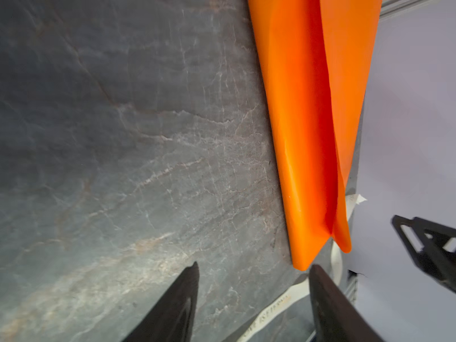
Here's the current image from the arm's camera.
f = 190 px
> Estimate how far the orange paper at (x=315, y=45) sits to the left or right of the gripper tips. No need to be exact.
3 inches to the right
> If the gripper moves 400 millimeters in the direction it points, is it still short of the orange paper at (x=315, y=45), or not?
no
